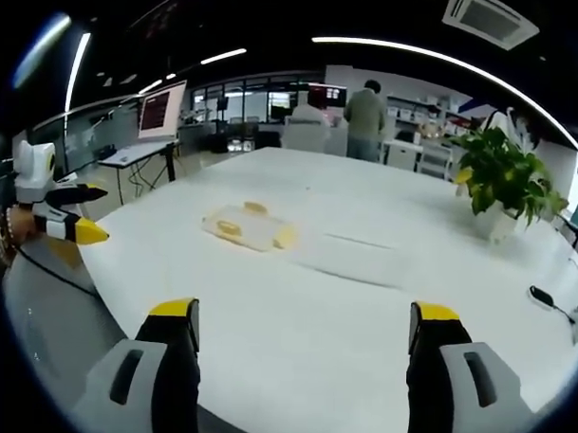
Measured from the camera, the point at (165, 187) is 24.8 inches away.
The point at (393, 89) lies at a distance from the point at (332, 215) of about 222.4 inches.
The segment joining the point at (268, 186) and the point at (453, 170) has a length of 80.5 inches.
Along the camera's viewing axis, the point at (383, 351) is 7.2 inches out.
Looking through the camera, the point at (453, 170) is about 61.1 inches away.
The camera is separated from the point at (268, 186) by 25.0 inches.
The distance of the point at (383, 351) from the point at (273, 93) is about 241.2 inches.
